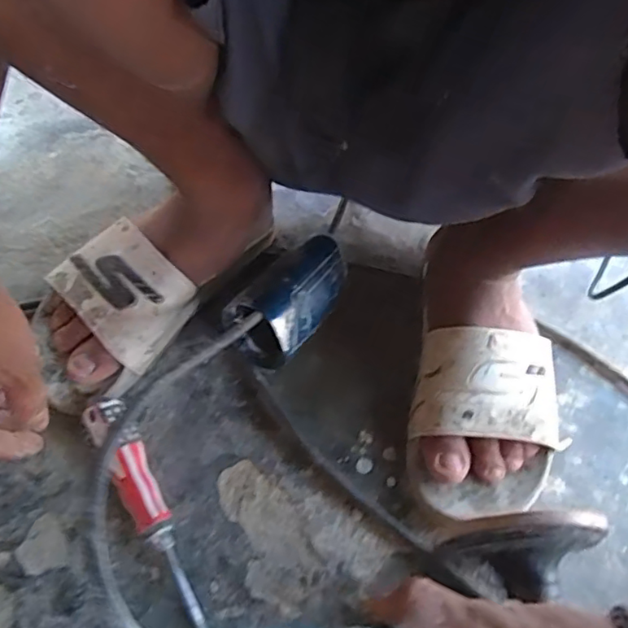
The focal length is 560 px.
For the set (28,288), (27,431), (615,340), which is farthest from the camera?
(615,340)

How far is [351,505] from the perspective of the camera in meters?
0.409

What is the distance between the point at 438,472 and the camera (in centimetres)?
39.9

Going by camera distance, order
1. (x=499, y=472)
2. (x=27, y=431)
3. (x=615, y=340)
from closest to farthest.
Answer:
(x=27, y=431), (x=499, y=472), (x=615, y=340)

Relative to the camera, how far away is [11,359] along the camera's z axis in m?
0.328

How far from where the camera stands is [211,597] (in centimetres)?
36.5

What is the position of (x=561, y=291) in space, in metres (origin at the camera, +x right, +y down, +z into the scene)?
(0.229, -0.021, 0.538)

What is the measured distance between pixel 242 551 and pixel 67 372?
18.3 centimetres

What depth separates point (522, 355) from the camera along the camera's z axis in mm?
419

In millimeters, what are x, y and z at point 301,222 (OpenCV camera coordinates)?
(-14, -89, 544)

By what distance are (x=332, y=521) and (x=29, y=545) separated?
206 millimetres

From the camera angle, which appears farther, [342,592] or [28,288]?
[28,288]

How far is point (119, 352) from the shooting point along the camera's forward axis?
1.355 ft

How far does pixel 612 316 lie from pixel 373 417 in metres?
0.254

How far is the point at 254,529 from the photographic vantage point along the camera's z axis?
1.292 ft

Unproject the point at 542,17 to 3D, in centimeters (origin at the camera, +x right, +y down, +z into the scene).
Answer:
(8.5, -11.1, 21.4)

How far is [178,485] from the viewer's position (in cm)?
40.4

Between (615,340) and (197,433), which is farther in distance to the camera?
(615,340)

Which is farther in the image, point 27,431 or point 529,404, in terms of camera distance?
point 529,404

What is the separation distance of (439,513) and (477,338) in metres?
0.127

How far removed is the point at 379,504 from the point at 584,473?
16.2 cm

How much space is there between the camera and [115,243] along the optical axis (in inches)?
16.99
